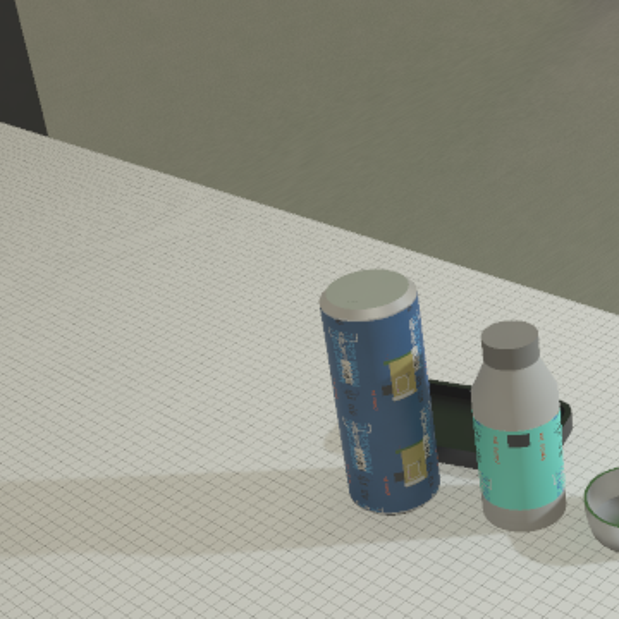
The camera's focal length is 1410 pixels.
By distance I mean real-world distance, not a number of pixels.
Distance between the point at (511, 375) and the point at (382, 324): 7.2cm
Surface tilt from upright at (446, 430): 90°
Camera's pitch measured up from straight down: 62°
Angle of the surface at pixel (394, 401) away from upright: 0°
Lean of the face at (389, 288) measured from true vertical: 90°
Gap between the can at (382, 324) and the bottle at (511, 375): 2.7cm
